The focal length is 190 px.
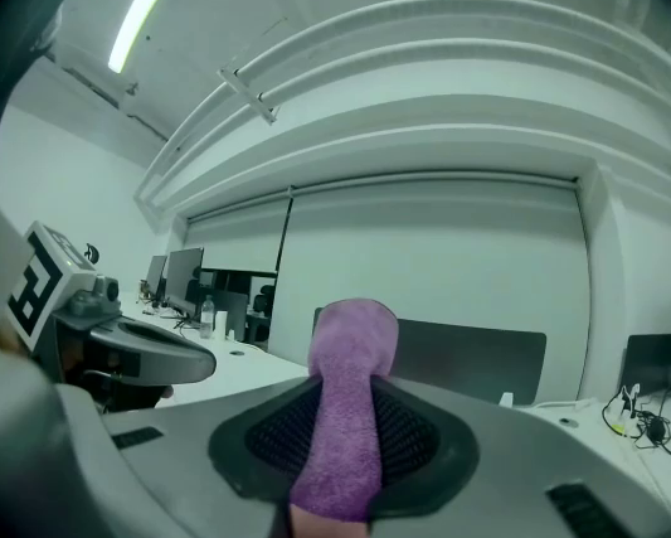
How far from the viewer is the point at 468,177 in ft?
2.631

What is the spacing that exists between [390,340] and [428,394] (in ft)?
0.184

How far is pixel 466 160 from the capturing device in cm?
76.5

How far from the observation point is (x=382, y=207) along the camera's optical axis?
3.279 feet

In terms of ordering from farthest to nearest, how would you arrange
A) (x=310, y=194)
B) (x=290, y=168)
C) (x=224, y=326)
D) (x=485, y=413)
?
(x=310, y=194) > (x=290, y=168) > (x=224, y=326) > (x=485, y=413)

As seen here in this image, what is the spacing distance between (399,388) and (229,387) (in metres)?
0.570

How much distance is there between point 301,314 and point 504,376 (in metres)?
0.979

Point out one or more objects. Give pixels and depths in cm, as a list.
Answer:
- cloth (349, 403): 8.5 cm

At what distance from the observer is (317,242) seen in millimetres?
1133

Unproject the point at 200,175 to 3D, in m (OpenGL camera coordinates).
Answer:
(-1.263, 0.877, -1.517)

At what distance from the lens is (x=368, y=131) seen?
0.949 metres

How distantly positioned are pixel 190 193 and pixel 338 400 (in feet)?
8.237

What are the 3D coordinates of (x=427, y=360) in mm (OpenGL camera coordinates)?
(282, -284, -512)

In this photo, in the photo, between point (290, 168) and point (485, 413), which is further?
point (290, 168)

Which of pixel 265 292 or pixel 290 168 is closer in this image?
pixel 290 168

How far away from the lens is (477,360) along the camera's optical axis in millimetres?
445

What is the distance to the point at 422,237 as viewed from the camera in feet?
2.854

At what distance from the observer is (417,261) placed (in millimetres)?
858
